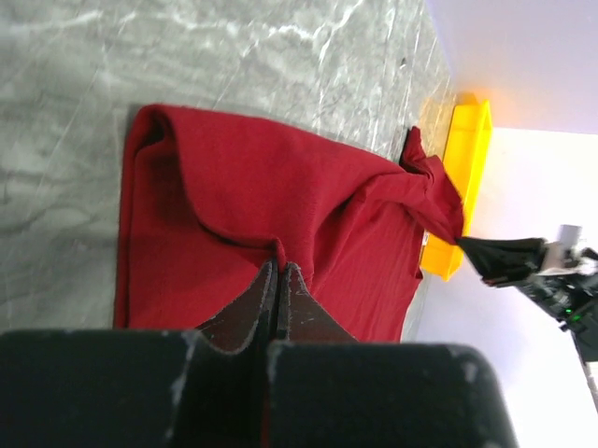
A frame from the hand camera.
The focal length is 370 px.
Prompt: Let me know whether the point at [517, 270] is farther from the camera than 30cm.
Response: Yes.

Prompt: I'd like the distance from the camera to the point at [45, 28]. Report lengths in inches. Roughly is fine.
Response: Roughly 5in.

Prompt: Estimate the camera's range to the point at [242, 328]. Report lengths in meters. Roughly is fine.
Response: The camera is 0.08m from the point at [242, 328].

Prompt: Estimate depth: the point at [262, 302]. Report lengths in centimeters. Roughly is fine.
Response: Close to 10cm.

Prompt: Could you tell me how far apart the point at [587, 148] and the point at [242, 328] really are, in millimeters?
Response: Approximately 1040mm.

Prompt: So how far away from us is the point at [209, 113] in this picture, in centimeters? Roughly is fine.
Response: It's roughly 18cm from the lens.

